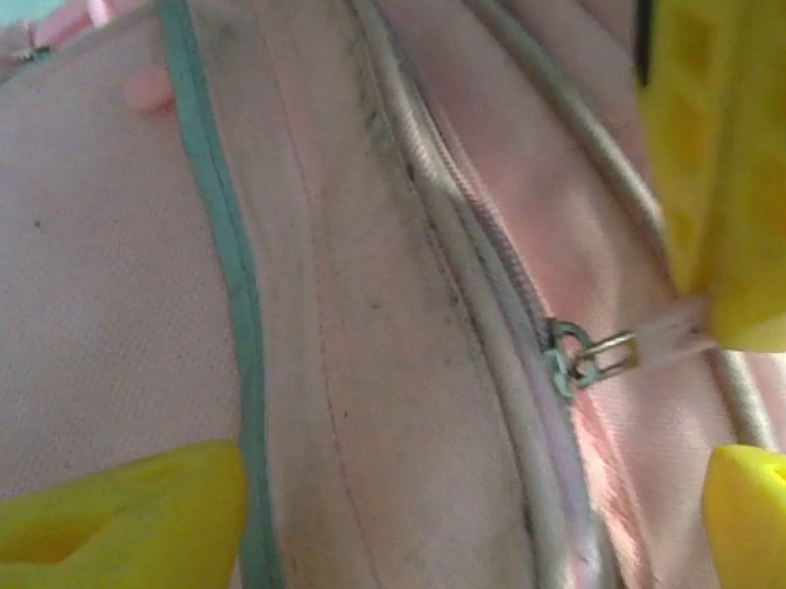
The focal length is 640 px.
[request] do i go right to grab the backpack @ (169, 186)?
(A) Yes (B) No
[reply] B
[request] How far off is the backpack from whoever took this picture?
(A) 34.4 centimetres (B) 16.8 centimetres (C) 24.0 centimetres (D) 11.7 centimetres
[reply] B
